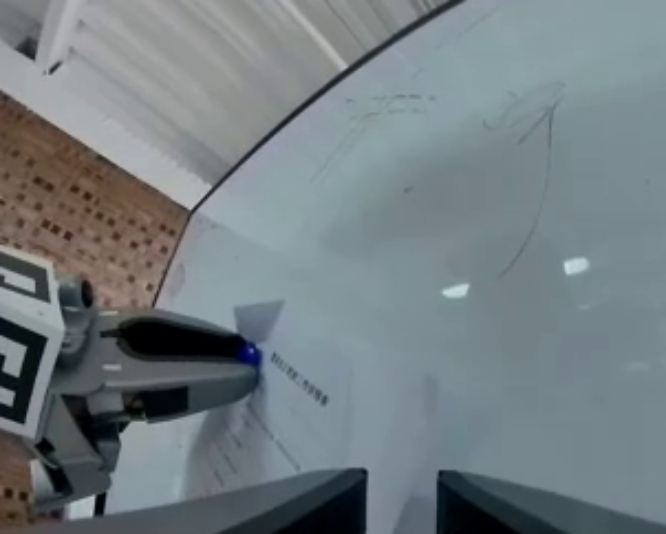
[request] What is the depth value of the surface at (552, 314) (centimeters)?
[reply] Around 9.3 centimeters.
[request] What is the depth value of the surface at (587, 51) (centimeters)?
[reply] Around 13.4 centimeters.
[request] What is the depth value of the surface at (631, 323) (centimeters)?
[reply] Around 7.2 centimeters.
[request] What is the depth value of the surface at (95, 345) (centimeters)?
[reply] Around 18.2 centimeters.
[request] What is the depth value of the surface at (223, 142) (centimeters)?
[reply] Around 214.9 centimeters.
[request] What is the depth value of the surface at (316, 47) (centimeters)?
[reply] Around 151.8 centimeters.
